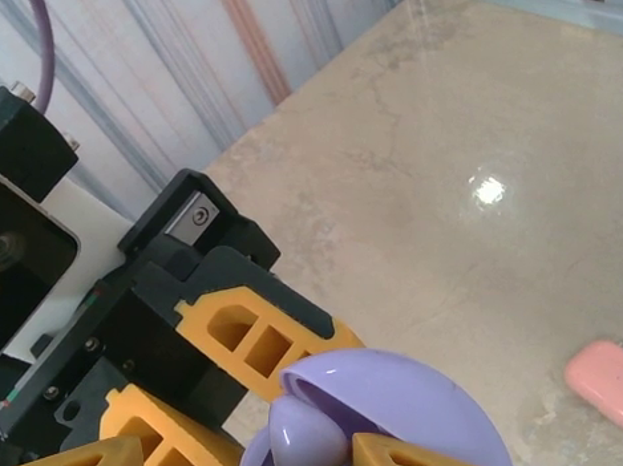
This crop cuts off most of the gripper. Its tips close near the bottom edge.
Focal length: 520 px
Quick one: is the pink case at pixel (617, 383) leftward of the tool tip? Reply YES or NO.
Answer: NO
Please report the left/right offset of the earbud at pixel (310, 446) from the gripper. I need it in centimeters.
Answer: right 1.0 centimeters
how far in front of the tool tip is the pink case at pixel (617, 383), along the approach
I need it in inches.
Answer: around 8.6 inches
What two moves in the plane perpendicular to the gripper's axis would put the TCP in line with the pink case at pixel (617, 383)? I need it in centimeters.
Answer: right 25.3 centimeters, down 15.7 centimeters
